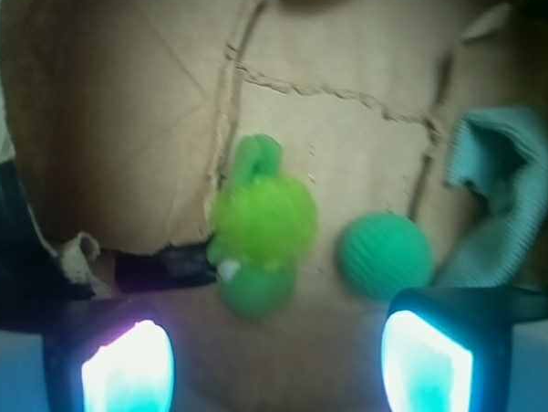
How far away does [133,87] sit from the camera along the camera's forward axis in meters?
0.140

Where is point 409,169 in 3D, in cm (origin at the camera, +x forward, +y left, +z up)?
(15.8, -7.1, 1.9)

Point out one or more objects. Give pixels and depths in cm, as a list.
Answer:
- teal cloth [498,203]: 13.5 cm
- round textured green ball [387,255]: 13.2 cm
- black strip [165,267]: 13.9 cm
- green animal [259,228]: 12.2 cm

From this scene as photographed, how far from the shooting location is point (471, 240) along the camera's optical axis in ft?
0.489

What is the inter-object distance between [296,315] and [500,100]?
0.487 feet

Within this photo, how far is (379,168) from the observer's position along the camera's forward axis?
0.157 m

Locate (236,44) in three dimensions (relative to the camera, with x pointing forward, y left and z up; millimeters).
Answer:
(147, 18, 80)

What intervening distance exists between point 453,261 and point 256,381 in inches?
4.58

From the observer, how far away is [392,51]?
153 millimetres

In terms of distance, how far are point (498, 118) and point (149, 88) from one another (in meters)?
0.162

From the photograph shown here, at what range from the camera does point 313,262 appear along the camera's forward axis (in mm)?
151

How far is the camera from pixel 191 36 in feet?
0.473

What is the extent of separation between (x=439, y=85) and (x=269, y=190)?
4.24 inches

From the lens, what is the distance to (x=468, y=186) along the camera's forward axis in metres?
0.152

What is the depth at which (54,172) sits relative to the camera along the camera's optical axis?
0.438 ft
